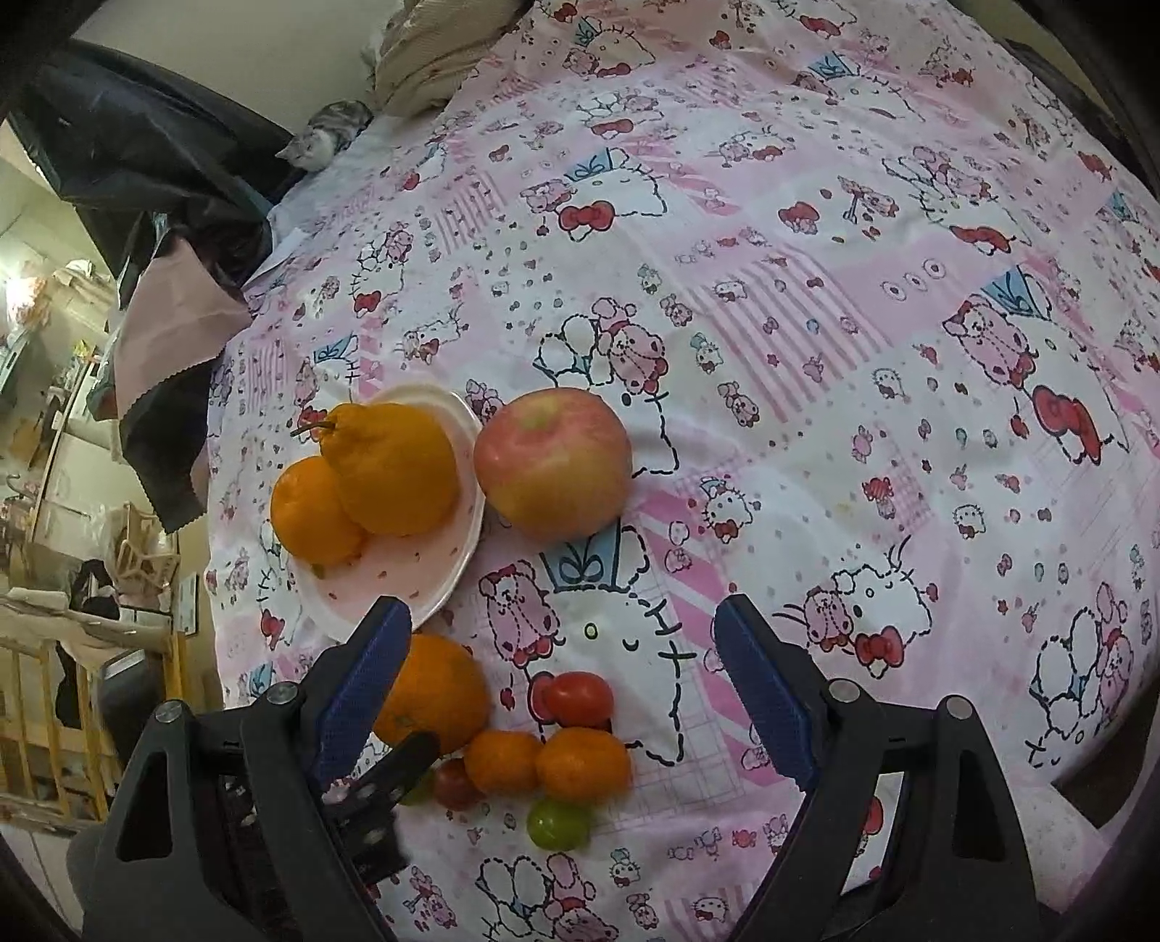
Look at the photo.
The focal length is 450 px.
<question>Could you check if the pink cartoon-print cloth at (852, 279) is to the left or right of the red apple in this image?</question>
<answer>right</answer>
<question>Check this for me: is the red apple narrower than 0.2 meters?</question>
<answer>yes</answer>
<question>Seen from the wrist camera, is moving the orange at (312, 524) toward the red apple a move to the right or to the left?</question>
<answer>right</answer>
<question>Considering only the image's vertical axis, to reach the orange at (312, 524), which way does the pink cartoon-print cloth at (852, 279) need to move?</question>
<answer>down</answer>
